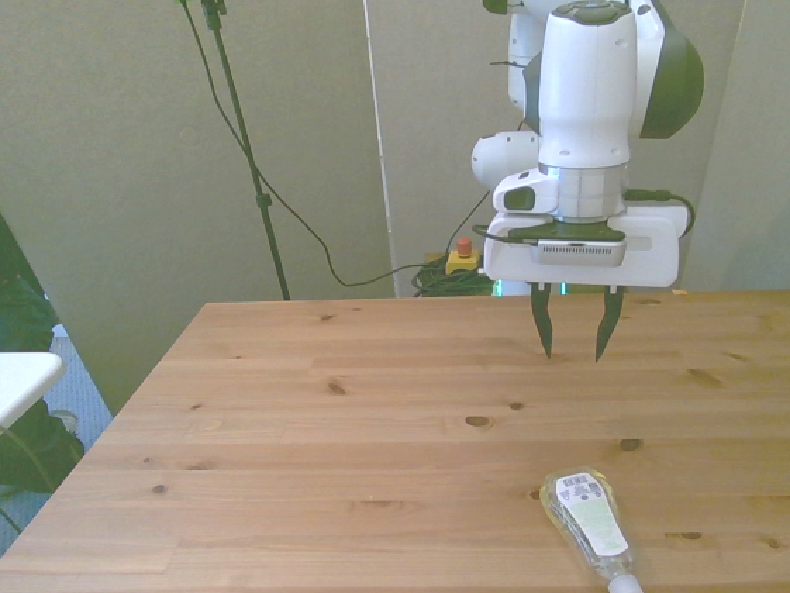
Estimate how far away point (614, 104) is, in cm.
48.5
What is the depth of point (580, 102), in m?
0.485
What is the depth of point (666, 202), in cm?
54.4
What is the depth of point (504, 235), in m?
0.584
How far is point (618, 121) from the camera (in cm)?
49.6
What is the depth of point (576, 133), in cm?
50.1
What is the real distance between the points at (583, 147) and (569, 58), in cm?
7.4
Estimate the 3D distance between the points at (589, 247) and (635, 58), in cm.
17.3
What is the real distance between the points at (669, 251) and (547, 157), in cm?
15.3
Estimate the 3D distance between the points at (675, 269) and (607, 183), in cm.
11.7
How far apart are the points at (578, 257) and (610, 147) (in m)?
0.115
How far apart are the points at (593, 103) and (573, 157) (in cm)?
4.7
